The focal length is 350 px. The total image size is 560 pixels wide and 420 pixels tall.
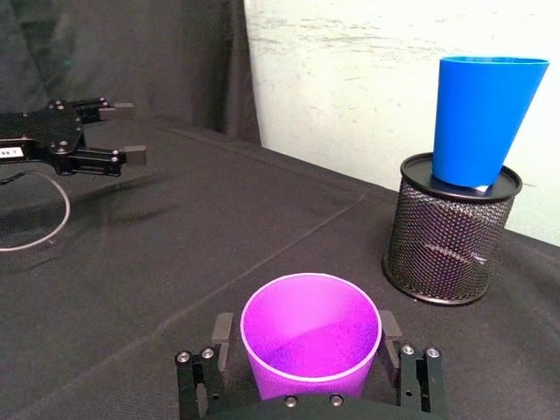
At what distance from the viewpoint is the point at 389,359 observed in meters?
0.139

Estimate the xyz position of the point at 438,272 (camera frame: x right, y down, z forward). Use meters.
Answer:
(0.122, 0.047, 0.262)

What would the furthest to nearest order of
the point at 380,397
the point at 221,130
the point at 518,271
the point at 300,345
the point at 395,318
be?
the point at 221,130
the point at 518,271
the point at 395,318
the point at 380,397
the point at 300,345

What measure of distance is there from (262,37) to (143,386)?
2.917 ft

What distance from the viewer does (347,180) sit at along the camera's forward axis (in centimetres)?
48.3

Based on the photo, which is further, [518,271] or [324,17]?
[324,17]

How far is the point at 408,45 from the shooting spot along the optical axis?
63.5 centimetres

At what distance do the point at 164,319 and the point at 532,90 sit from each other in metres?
0.292

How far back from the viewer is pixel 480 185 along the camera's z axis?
9.58 inches

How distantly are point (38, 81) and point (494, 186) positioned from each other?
76.3cm

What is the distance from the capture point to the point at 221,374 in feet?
0.434

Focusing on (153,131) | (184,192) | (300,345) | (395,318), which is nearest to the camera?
(300,345)

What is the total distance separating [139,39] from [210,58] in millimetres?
172

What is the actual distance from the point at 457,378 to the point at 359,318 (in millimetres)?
111

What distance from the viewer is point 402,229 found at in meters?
0.275

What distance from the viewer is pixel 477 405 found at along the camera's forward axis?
0.201 meters

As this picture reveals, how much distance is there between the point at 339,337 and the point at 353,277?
0.140 metres

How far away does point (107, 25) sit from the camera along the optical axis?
69.0cm

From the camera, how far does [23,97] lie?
0.633m

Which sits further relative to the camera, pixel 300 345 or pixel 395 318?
pixel 395 318

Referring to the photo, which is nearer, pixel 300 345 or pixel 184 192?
pixel 300 345

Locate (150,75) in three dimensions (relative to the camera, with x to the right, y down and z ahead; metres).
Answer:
(-0.290, -0.305, 0.773)

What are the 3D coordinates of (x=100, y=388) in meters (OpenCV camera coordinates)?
(-0.112, 0.111, 0.214)
